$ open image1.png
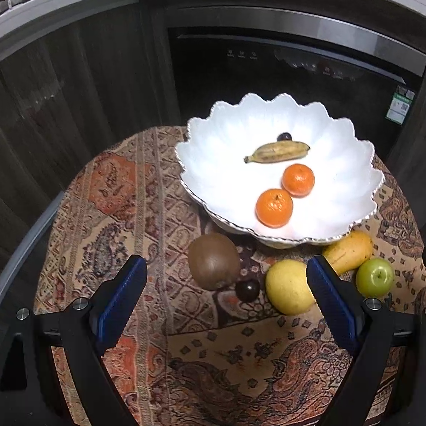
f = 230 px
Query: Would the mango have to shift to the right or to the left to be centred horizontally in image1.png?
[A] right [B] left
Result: [B] left
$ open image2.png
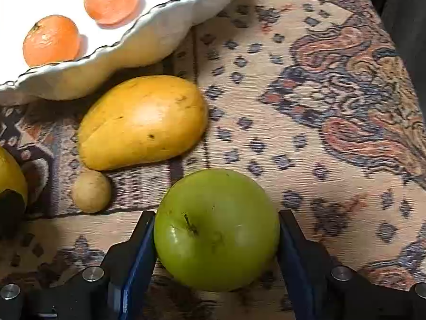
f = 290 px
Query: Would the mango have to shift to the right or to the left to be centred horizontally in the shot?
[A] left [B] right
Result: [B] right
